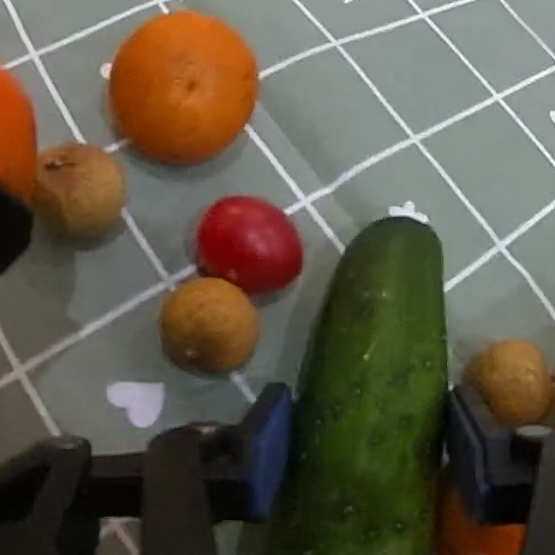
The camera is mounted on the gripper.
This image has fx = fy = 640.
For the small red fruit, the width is 3 cm.
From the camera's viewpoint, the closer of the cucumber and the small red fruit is the cucumber.
